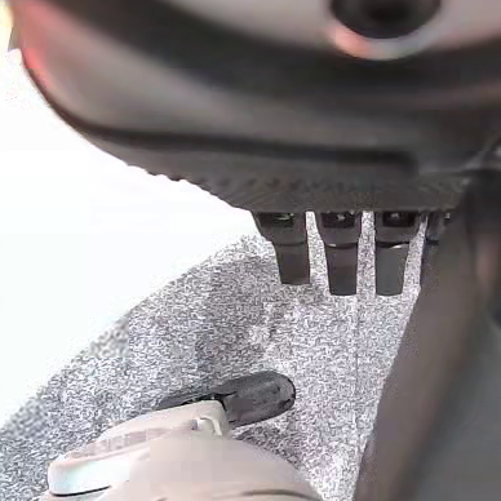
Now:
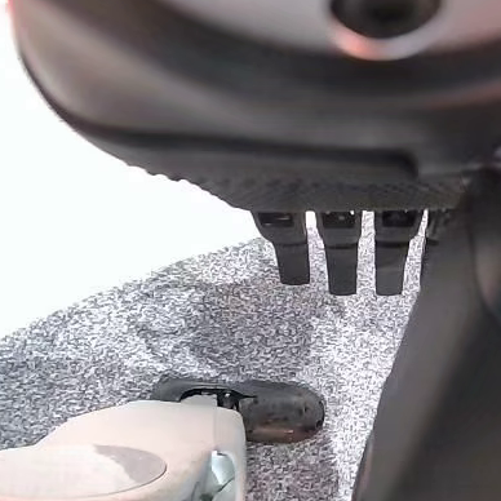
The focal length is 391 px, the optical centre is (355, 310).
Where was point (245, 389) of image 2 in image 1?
[230, 389]
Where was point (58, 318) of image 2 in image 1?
[59, 376]
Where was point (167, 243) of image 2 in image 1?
[126, 288]
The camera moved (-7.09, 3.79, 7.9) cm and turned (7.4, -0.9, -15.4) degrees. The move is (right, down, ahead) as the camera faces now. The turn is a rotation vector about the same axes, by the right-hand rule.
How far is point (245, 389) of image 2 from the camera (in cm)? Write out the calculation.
In image 1: (230, 389)
Lens distortion: small
With the camera's turn undone = (230, 389) rotated by (-7.4, 0.9, 15.4) degrees = (209, 405)
Parallax in x = 209 − 245 = -36 px
Pixels from centre = 209 − 355 = -146 px
Depth = (focal length × move right − pixels from centre × move ahead) ÷ parallax = (391 × (-7.09) − (-146) × 7.9) ÷ (-36) = (-2772.19 − (-1153.4)) ÷ (-36) = -1618.79 ÷ (-36) = 45.0 cm
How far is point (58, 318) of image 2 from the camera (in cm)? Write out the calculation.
In image 1: (59, 376)
Lens distortion: small
With the camera's turn undone = (59, 376) rotated by (-7.4, 0.9, 15.4) degrees = (50, 346)
Parallax in y = 346 − 318 = 28 px
Pixels from centre = 346 − 310 = 36 px
Depth = (focal length × move down − pixels from centre × move ahead) ÷ parallax = (391 × 3.79 − 36 × 7.9) ÷ 28 = (1481.89 − 284.4) ÷ 28 = 1197.49 ÷ 28 = 42.8 cm
